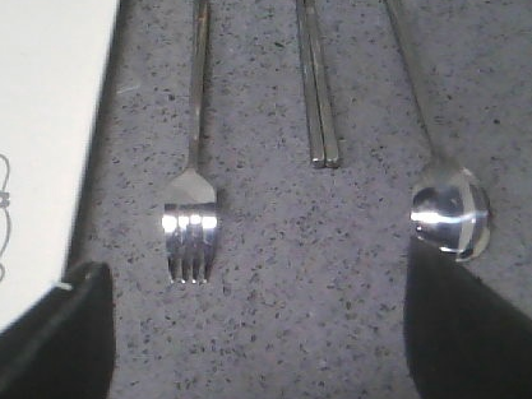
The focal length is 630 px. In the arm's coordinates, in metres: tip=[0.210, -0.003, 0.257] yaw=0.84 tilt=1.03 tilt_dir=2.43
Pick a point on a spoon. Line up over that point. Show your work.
Spoon: at (440, 186)
Spot straight below the gripper: below the image
Error right in the image ≈ 0.082 m
Error up in the image ≈ 0.120 m
Image right, in the arm's axes = (cos(yaw), sin(yaw)) = (cos(0.84), sin(0.84)) = (0.667, 0.745)
Image up, in the arm's axes = (-sin(yaw), cos(yaw)) = (-0.745, 0.667)
Move = error right * image right + error up * image up = 0.082 * (0.667, 0.745) + 0.120 * (-0.745, 0.667) = (-0.035, 0.141) m
New position = tip + move = (0.210, -0.003) + (-0.035, 0.141) = (0.175, 0.138) m
Length of the move = sqrt((-0.035)^2 + 0.141^2) = 0.145 m
Lined up before the move (within 0.02 m)? 0.145 >= 0.02, so no
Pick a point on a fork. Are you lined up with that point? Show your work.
Fork: at (194, 148)
Spot straight below the gripper: below the image
Error right in the image ≈ -0.038 m
Error up in the image ≈ 0.143 m
Image right, in the arm's axes = (cos(yaw), sin(yaw)) = (cos(0.84), sin(0.84)) = (0.667, 0.745)
Image up, in the arm's axes = (-sin(yaw), cos(yaw)) = (-0.745, 0.667)
Move = error right * image right + error up * image up = -0.038 * (0.667, 0.745) + 0.143 * (-0.745, 0.667) = (-0.132, 0.067) m
New position = tip + move = (0.210, -0.003) + (-0.132, 0.067) = (0.078, 0.064) m
Length of the move = sqrt((-0.132)^2 + 0.067^2) = 0.148 m
Lined up (within 0.02 m)? 0.148 >= 0.02, so no
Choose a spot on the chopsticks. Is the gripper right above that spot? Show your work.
Chopsticks: at (313, 70)
Spot straight below the gripper: below the image
Error right in the image ≈ 0.026 m
Error up in the image ≈ 0.198 m
Image right, in the arm's axes = (cos(yaw), sin(yaw)) = (cos(0.84), sin(0.84)) = (0.667, 0.745)
Image up, in the arm's axes = (-sin(yaw), cos(yaw)) = (-0.745, 0.667)
Move = error right * image right + error up * image up = 0.026 * (0.667, 0.745) + 0.198 * (-0.745, 0.667) = (-0.130, 0.151) m
New position = tip + move = (0.210, -0.003) + (-0.130, 0.151) = (0.080, 0.148) m
Length of the move = sqrt((-0.130)^2 + 0.151^2) = 0.199 m
Lined up (within 0.02 m)? 0.199 >= 0.02, so no
